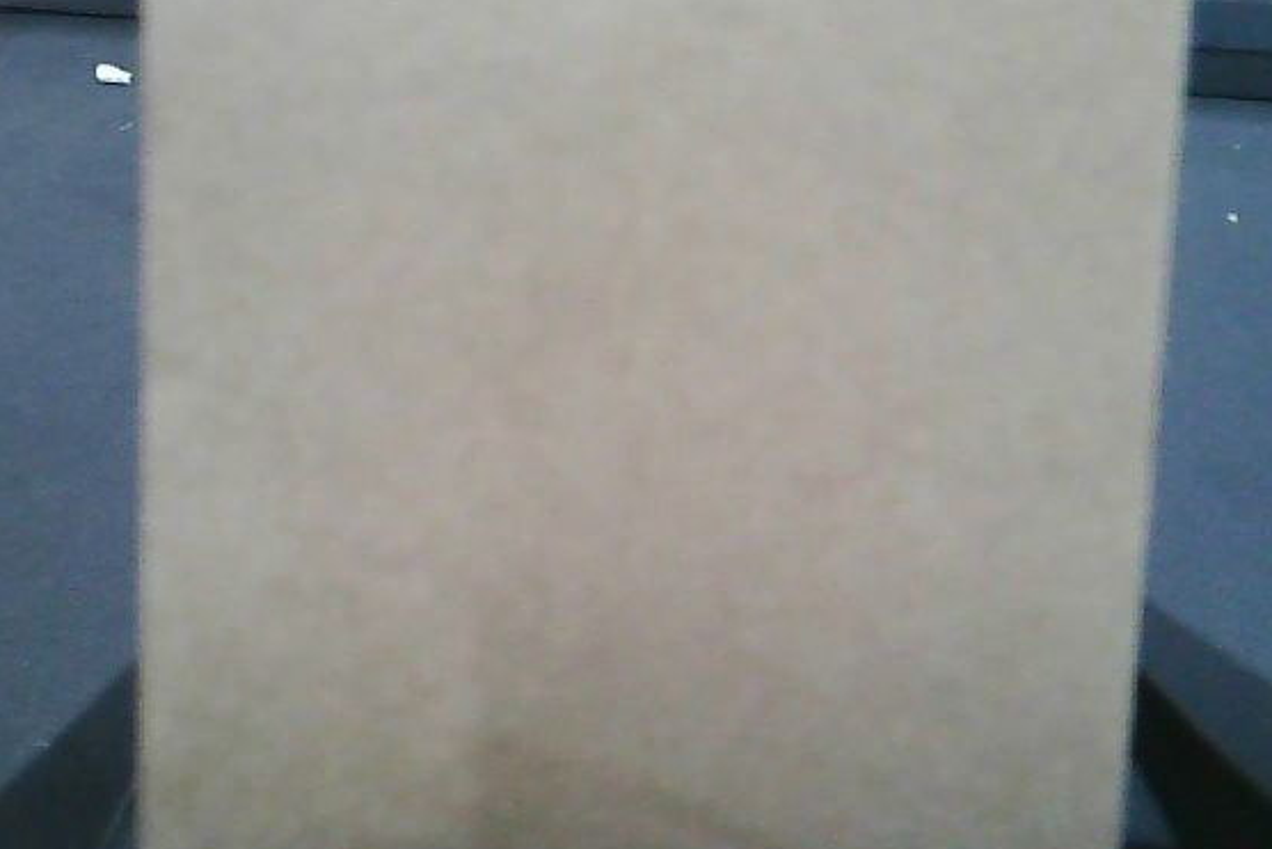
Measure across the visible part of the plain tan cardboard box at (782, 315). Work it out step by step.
Real span ≈ 6.5 cm
Endpoints: (142, 315), (1163, 315)
Span in the image = 1163 - 142 = 1021 px
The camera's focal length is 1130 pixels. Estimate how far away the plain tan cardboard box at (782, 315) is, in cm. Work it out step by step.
Distance = focal length · real span / span in the image = 1130 · 6.5 / 1021 = 7.2 cm
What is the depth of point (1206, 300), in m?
0.653
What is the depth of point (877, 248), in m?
0.070
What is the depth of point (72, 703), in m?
0.406
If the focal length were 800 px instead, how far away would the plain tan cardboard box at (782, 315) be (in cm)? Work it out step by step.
Distance = focal length · real span / span in the image = 800 · 6.5 / 1021 = 5.1 cm
